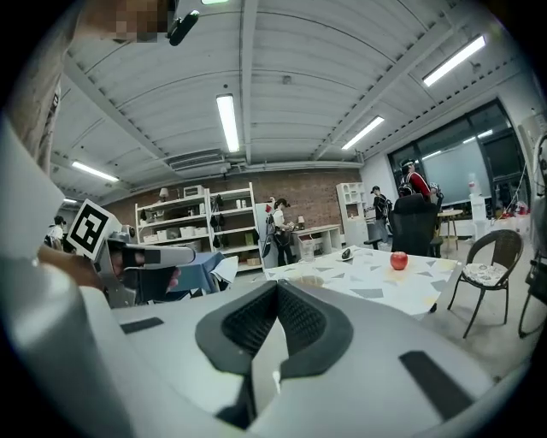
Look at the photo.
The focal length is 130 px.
Is the distance from the camera to the point at (267,177) smaller than the distance from the camera to the point at (179,292)?
[A] Yes [B] No
Answer: B
Is the distance from the camera to the point at (317,235) smaller than the distance from the camera to the point at (379,121)?
[A] Yes [B] No
Answer: B
Compute the depth of the point at (216,156) in camera coordinates.
[A] 2.53 meters [B] 5.17 meters
Answer: A
Looking at this photo, what's the depth of the point at (329,140)?
[A] 2.79 meters [B] 1.31 meters
Answer: A
